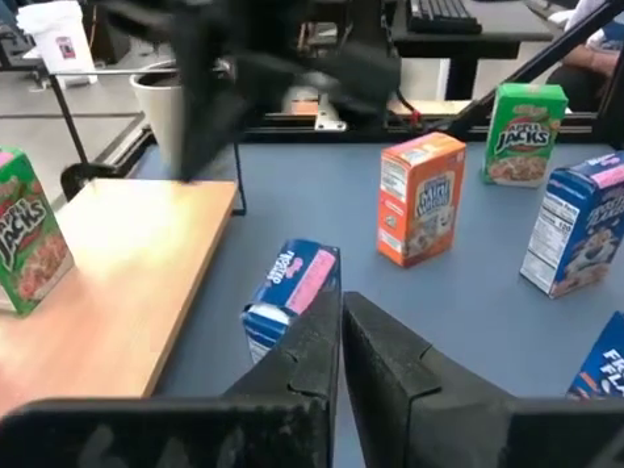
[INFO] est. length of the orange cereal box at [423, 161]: 5 inches
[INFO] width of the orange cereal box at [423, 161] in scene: 3 inches
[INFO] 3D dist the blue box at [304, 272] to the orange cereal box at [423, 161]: 7 inches
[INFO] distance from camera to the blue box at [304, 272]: 10 inches
